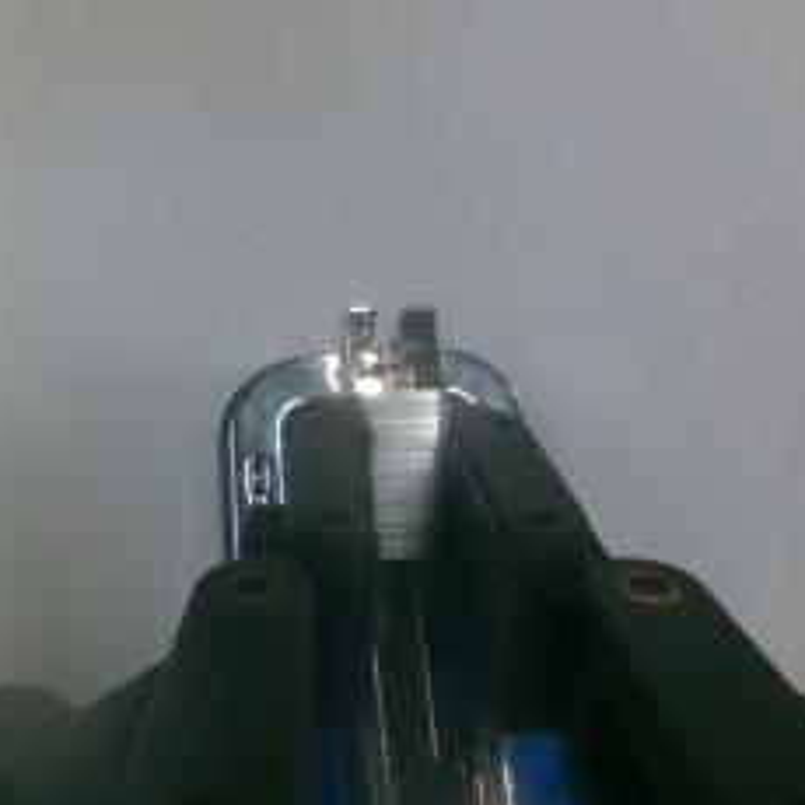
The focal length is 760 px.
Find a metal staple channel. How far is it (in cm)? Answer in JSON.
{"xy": [400, 474], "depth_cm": 9.4}
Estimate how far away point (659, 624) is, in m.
0.063
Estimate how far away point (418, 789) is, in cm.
8.3
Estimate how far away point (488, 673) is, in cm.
7.7
